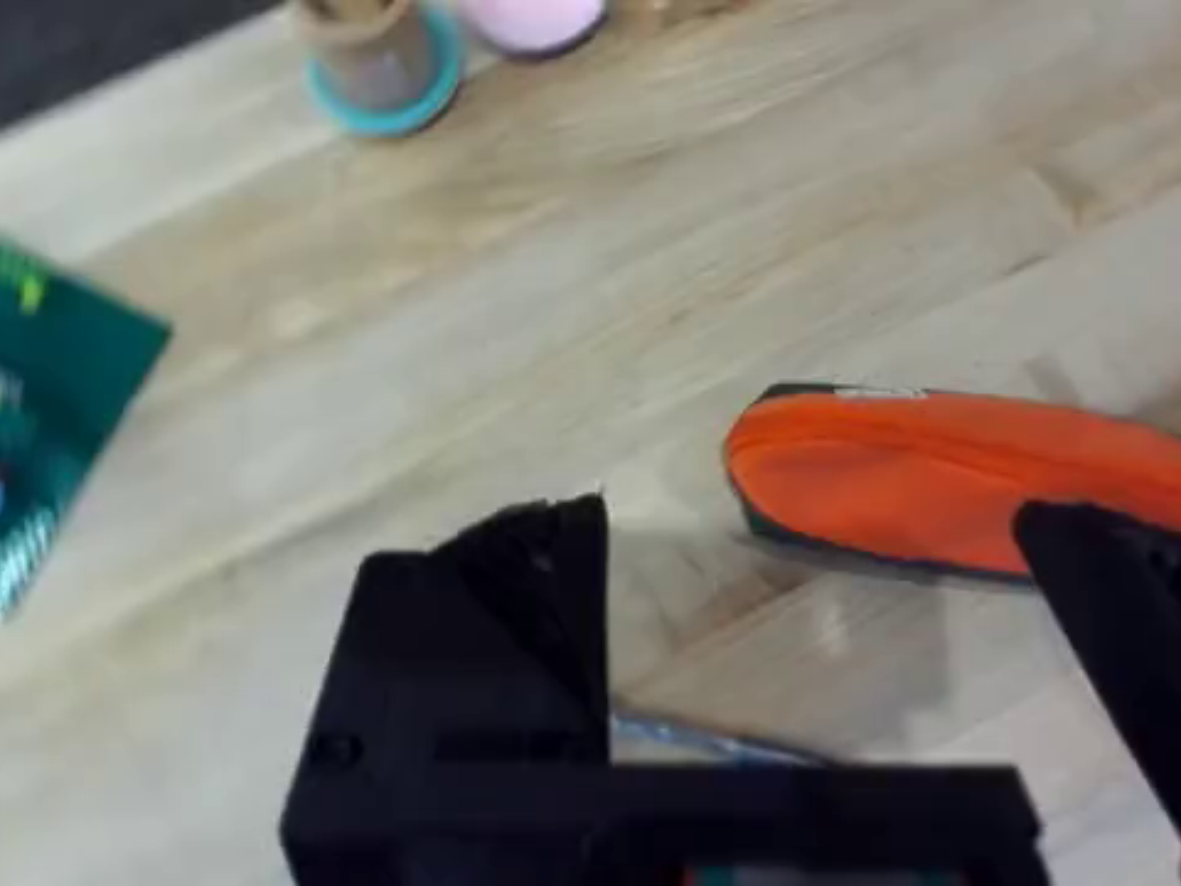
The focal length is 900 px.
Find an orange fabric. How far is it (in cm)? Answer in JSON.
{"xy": [891, 476], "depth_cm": 34.4}
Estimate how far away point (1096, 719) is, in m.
0.41
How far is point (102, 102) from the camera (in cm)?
49.1
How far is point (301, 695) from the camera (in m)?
0.43
